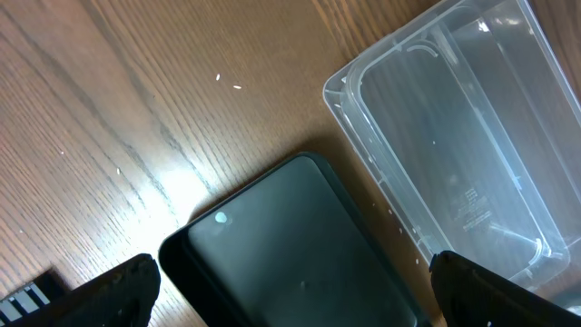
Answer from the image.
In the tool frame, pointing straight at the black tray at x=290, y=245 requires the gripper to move down.
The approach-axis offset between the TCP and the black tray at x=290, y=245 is 7.2 inches.
